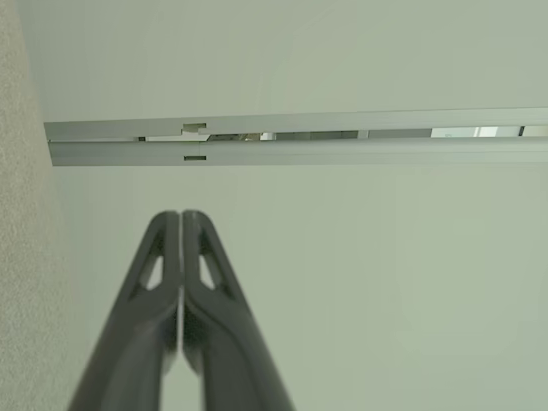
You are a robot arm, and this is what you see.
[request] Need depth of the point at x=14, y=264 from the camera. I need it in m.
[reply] ~0.320 meters
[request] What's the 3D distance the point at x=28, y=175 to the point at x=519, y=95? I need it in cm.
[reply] ~69.1 centimeters
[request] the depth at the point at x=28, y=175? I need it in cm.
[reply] ~35.3 centimeters
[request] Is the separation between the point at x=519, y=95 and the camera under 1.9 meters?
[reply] Yes
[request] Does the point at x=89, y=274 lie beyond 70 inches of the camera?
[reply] No
